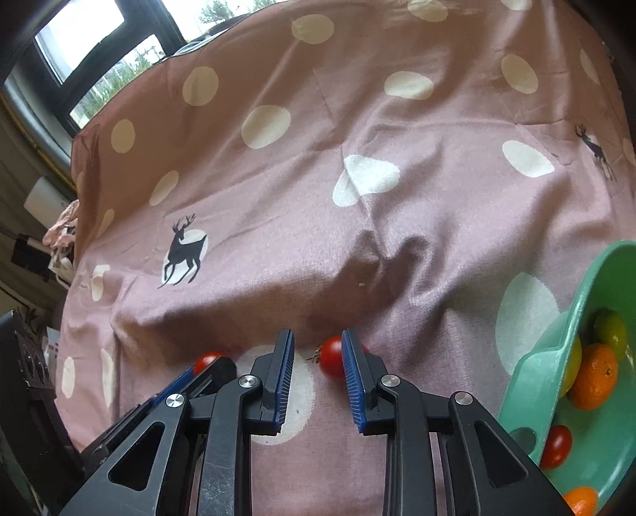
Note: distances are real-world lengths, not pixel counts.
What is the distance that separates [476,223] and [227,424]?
0.611 feet

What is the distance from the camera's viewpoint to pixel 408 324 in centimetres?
11.8

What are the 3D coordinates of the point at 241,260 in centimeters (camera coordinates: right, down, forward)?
(-6.2, -1.0, 19.4)

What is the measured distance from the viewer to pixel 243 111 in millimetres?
280

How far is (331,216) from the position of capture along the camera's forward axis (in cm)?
18.3

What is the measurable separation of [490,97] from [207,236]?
406mm

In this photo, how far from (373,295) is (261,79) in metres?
0.337

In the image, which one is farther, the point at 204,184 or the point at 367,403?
the point at 204,184

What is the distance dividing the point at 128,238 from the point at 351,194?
13.37 inches

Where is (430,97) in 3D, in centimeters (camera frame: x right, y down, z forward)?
(14.3, -22.0, 22.7)

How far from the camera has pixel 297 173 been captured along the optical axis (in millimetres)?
235

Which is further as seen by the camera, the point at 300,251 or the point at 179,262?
the point at 179,262

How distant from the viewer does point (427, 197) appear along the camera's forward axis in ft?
0.573

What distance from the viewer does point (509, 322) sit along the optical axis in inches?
4.52

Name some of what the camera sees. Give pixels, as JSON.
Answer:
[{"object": "green bowl", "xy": [557, 349]}, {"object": "small red tomato", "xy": [557, 447]}, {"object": "held tomato", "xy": [208, 360]}]

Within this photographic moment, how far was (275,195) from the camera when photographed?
23.0 centimetres

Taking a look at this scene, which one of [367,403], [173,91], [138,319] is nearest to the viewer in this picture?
[367,403]

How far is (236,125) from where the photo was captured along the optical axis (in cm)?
28.2
